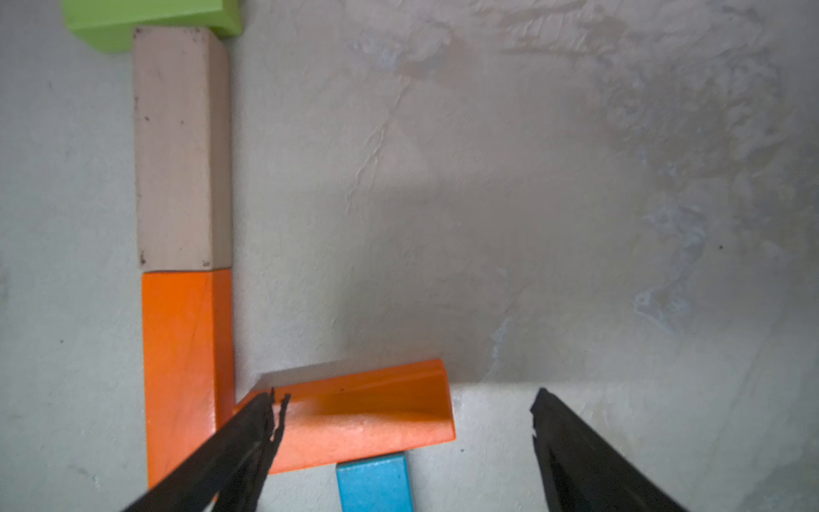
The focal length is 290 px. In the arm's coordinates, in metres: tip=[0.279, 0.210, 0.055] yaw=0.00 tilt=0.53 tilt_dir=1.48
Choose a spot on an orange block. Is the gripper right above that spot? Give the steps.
Orange block: at (186, 299)
Spot straight below the gripper: (403, 387)
Offset right in the picture ≈ -0.089 m
Offset up in the picture ≈ 0.034 m
Picture right, in the arm's axes = (cos(yaw), sin(yaw)) = (cos(0.00), sin(0.00)) = (1.000, 0.000)
Picture up, in the arm's axes = (-sin(yaw), cos(yaw)) = (0.000, 1.000)
Move = offset right × picture right + offset up × picture up = -0.089 × (1.000, 0.000) + 0.034 × (0.000, 1.000) = (-0.089, 0.034) m
Target = tip + move = (0.279, 0.210) + (-0.089, 0.034) = (0.190, 0.244) m
Distance to move = √((-0.089)² + 0.034²) = 0.095 m
Lined up (within 0.02 m)? 0.095 ≥ 0.02, so no
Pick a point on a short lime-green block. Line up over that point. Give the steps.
Short lime-green block: at (100, 22)
Spot straight below the gripper: (403, 387)
Offset right in the picture ≈ -0.120 m
Offset up in the picture ≈ 0.134 m
Picture right, in the arm's axes = (cos(yaw), sin(yaw)) = (cos(0.00), sin(0.00)) = (1.000, 0.000)
Picture up, in the arm's axes = (-sin(yaw), cos(yaw)) = (0.000, 1.000)
Move = offset right × picture right + offset up × picture up = -0.120 × (1.000, 0.000) + 0.134 × (0.000, 1.000) = (-0.120, 0.134) m
Target = tip + move = (0.279, 0.210) + (-0.120, 0.134) = (0.159, 0.344) m
Distance to move = √((-0.120)² + 0.134²) = 0.180 m
Already lined up (within 0.02 m)? 0.180 ≥ 0.02, so no
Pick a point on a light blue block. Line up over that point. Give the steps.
Light blue block: at (373, 481)
Spot straight below the gripper: (403, 387)
Offset right in the picture ≈ -0.012 m
Offset up in the picture ≈ -0.037 m
Picture right, in the arm's axes = (cos(yaw), sin(yaw)) = (cos(0.00), sin(0.00)) = (1.000, 0.000)
Picture up, in the arm's axes = (-sin(yaw), cos(yaw)) = (0.000, 1.000)
Move = offset right × picture right + offset up × picture up = -0.012 × (1.000, 0.000) + (-0.037) × (0.000, 1.000) = (-0.012, -0.037) m
Target = tip + move = (0.279, 0.210) + (-0.012, -0.037) = (0.267, 0.173) m
Distance to move = √((-0.012)² + (-0.037)²) = 0.039 m
Already lined up (within 0.02 m)? 0.039 ≥ 0.02, so no
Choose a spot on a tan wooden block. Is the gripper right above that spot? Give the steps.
Tan wooden block: at (180, 57)
Spot straight below the gripper: (403, 387)
Offset right in the picture ≈ -0.090 m
Offset up in the picture ≈ 0.123 m
Picture right, in the arm's axes = (cos(yaw), sin(yaw)) = (cos(0.00), sin(0.00)) = (1.000, 0.000)
Picture up, in the arm's axes = (-sin(yaw), cos(yaw)) = (0.000, 1.000)
Move = offset right × picture right + offset up × picture up = -0.090 × (1.000, 0.000) + 0.123 × (0.000, 1.000) = (-0.090, 0.123) m
Target = tip + move = (0.279, 0.210) + (-0.090, 0.123) = (0.189, 0.333) m
Distance to move = √((-0.090)² + 0.123²) = 0.152 m
Lined up (within 0.02 m)? 0.152 ≥ 0.02, so no
